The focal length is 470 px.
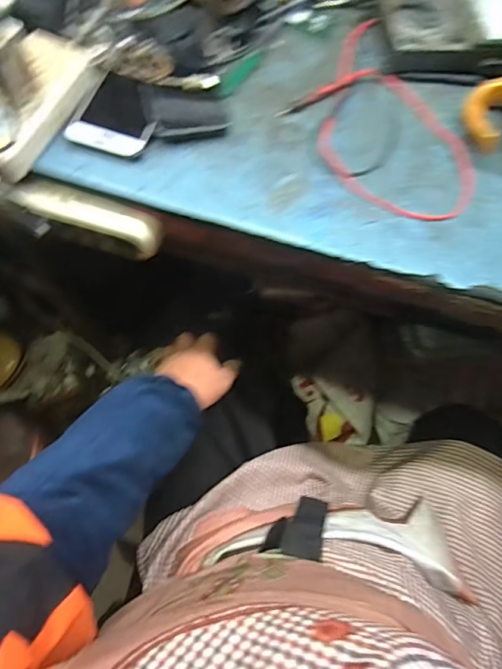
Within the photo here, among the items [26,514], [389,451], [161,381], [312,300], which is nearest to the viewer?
[26,514]

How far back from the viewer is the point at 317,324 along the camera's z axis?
1.110 meters

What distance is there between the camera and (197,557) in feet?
1.464

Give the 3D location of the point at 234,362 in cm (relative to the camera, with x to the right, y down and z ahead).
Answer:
(-2.3, 3.8, 62.2)

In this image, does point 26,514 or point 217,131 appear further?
point 217,131

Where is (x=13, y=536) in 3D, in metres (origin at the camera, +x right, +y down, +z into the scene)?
(-0.158, 0.135, 0.309)

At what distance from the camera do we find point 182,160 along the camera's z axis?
46.0 cm

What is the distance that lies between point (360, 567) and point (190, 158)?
412mm

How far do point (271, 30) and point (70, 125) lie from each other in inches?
10.54

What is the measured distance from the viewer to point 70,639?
1.024ft

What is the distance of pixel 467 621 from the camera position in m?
0.417

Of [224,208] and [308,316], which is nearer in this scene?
[224,208]

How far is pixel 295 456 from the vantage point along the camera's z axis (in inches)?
25.89

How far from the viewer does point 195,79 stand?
47.2 centimetres

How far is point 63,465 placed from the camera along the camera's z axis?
371mm

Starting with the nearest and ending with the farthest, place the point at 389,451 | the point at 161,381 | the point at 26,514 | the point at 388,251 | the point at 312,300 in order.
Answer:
the point at 26,514, the point at 388,251, the point at 161,381, the point at 389,451, the point at 312,300

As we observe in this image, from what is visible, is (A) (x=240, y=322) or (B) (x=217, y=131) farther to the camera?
(A) (x=240, y=322)

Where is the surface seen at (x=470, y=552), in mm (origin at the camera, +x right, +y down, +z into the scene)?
(263, 261, 556)

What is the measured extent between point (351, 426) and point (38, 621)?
889mm

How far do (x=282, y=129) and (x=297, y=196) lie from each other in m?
0.088

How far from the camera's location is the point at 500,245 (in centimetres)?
44.3

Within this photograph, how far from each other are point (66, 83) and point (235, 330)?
0.754 metres

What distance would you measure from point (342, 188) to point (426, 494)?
0.406 meters
